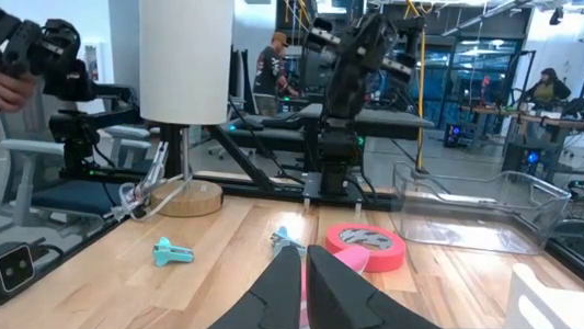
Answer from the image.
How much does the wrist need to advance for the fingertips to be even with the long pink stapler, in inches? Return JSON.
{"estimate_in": 12.4}
